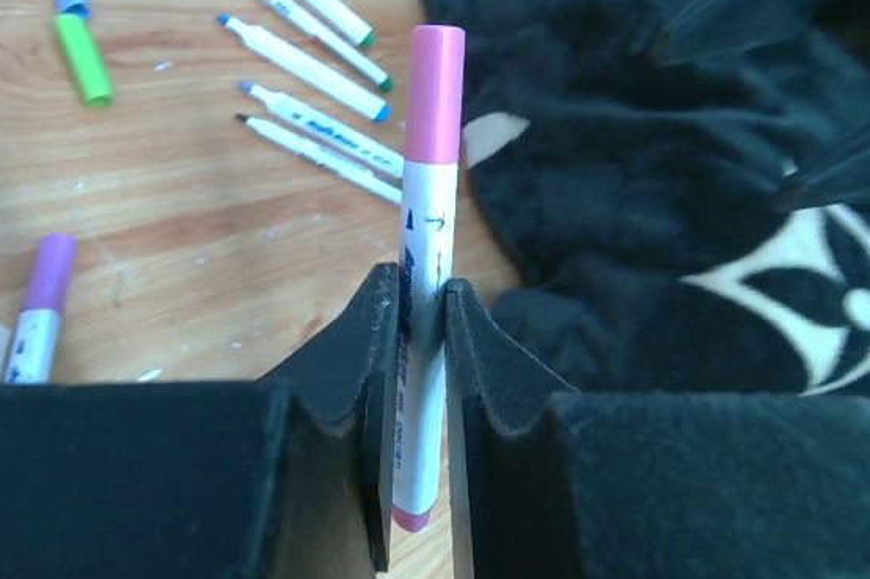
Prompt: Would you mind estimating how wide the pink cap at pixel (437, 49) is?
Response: 11 mm

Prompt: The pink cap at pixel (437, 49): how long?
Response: 30 mm

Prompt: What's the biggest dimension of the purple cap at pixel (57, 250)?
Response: 28 mm

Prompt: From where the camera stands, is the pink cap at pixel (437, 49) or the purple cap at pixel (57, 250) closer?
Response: the pink cap

